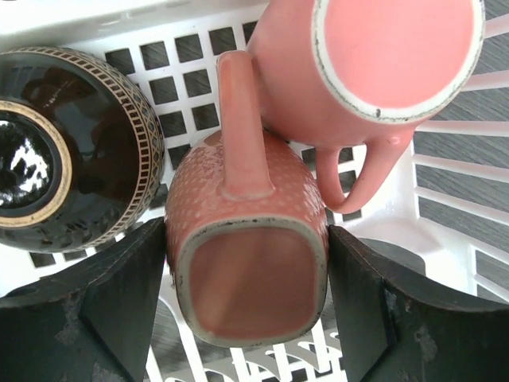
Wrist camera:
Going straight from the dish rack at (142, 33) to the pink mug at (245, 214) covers 14.0 cm.
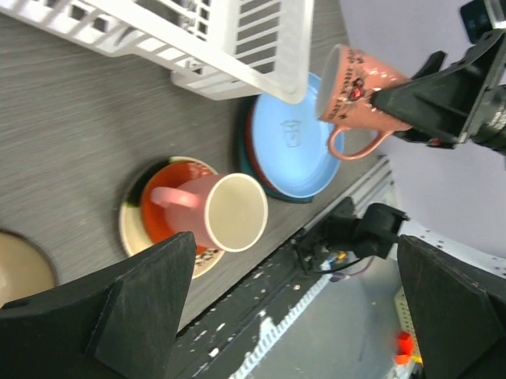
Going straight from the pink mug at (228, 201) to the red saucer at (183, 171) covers 8.0 cm.
